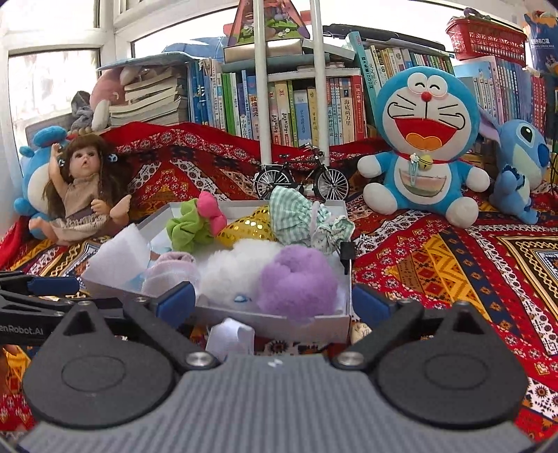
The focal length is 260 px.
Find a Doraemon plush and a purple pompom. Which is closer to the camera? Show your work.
Doraemon plush: at (427, 114), depth ~ 29.5 cm
Purple pompom: at (299, 282), depth ~ 20.8 cm
Depths: 20.8 < 29.5
Closer to the camera: purple pompom
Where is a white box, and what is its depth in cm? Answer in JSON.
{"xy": [326, 329], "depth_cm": 18.4}
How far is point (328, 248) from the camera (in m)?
0.272
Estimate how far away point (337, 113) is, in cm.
46.4
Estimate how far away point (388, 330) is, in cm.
6.9
